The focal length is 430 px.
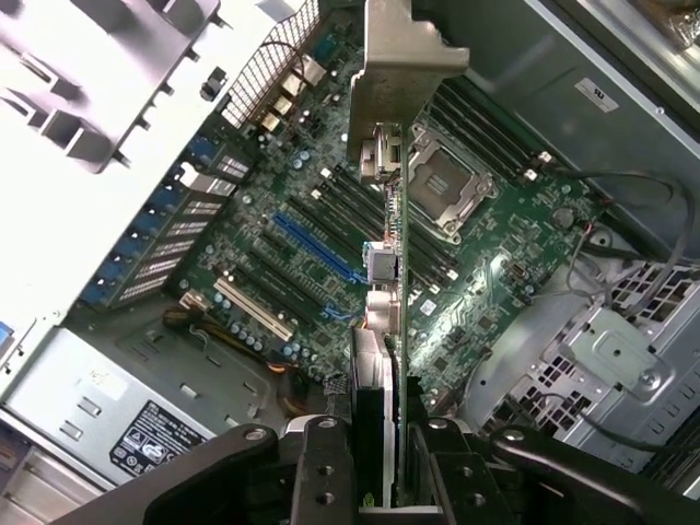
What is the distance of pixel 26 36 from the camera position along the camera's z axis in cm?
39.2

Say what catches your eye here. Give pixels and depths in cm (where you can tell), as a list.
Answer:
- motherboard (525,230): 40.8 cm
- bracket (399,66)
- gpu (401,252)

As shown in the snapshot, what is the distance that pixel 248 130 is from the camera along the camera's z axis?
367 mm

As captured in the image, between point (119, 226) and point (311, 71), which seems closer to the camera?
point (119, 226)

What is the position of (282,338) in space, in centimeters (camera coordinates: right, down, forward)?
(-6.1, 6.5, 39.9)

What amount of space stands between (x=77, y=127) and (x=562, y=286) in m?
0.48

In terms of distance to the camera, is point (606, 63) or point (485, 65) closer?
point (606, 63)

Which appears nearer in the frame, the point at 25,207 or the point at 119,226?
the point at 119,226

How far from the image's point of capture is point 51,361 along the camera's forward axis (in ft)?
0.87

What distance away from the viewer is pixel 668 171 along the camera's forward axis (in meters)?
0.30

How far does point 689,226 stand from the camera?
32.1 cm

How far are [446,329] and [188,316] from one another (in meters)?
0.24

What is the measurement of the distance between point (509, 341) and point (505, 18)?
28.7 centimetres

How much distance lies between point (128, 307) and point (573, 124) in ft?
1.25

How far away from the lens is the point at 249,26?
0.795ft

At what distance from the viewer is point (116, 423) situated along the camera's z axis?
271 mm

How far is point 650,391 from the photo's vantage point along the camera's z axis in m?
0.35

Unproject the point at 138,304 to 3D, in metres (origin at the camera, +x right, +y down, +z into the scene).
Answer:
(-0.171, 0.030, 0.348)
